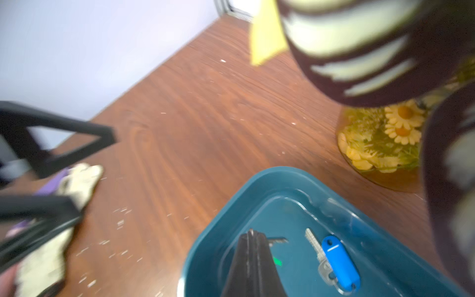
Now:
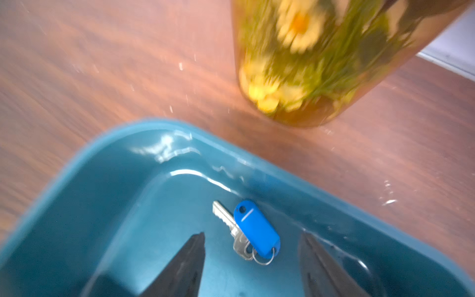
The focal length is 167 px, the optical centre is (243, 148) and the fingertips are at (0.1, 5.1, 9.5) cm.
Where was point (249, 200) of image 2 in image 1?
[335, 237]
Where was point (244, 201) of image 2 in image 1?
[332, 236]
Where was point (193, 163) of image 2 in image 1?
[296, 194]
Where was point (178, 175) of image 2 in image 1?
[283, 200]
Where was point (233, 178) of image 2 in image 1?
[325, 215]
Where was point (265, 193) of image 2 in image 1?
[351, 236]
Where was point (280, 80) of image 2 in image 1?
[380, 153]
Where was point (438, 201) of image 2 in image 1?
out of view
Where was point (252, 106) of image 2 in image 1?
[347, 161]
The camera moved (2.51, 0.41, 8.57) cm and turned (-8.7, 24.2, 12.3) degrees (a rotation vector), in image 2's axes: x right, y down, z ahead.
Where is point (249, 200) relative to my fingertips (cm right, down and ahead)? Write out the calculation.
Same point in image 1: (335, 237)
Lens distortion: small
With the camera's turn undone = (335, 237) rotated by (8.7, -24.2, -12.3) degrees = (265, 187)
Shift in x = 265 − 249 = 16 px
Pixels from centre = 265 − 243 = 22 px
Depth = (focal length × move right − pixels from centre × move ahead) / shift = (167 × 2.51 − 22 × 8.57) / 16 = (419.17 − 188.54) / 16 = 230.63 / 16 = 14.4 cm
Right of the camera ≈ 0.5 cm
Down from the camera ≈ 4.2 cm
Offset = (right, down, depth) − fingertips = (0.5, 4.2, 14.4) − (0.1, 5.1, 9.5) = (0.4, -0.9, 4.9) cm
Would the fingertips close on that exact spot? no
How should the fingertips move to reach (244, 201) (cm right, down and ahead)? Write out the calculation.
Same point in image 1: (332, 236)
Lens distortion: small, but non-square pixels can throw off triangulation
Depth ≈ 15.0 cm
Right of the camera ≈ 0.1 cm
Down from the camera ≈ 4.4 cm
Offset = (right, down, depth) − fingertips = (0.1, 4.4, 15.0) − (0.1, 5.1, 9.5) = (0.0, -0.7, 5.5) cm
Would the fingertips close on that exact spot? no
